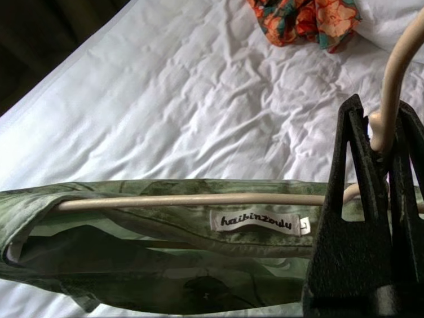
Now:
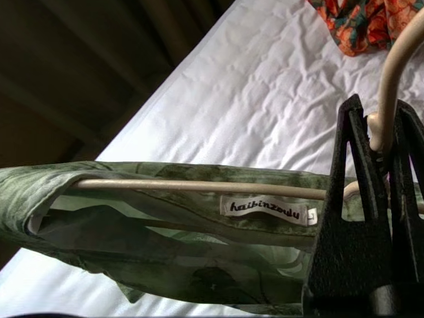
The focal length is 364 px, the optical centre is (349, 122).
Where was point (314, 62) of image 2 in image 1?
[240, 49]
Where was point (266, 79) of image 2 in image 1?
[186, 63]
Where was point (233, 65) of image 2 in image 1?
[149, 46]
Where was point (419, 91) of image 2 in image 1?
[345, 84]
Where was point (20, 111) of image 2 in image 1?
out of view
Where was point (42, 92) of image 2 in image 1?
out of view
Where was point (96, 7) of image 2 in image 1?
out of view
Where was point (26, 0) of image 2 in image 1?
out of view
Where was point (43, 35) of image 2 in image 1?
out of view
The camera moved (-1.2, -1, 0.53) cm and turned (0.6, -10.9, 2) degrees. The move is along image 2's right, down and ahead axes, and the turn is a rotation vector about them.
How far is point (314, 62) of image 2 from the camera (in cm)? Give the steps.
Same point in image 1: (240, 49)
Lens distortion: small
Corrected for the turn = (240, 49) rotated by (-0.6, 10.9, -2) degrees = (310, 58)
Parallax in x = 310 - 314 = -4 px, too small to triangulate
Depth ≈ 93.0 cm
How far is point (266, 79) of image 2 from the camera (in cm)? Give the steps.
Same point in image 1: (186, 63)
Lens distortion: small
Corrected for the turn = (186, 63) rotated by (-0.6, 10.9, -2) degrees = (262, 75)
Parallax in x = 262 - 266 = -4 px, too small to triangulate
Depth ≈ 91.4 cm
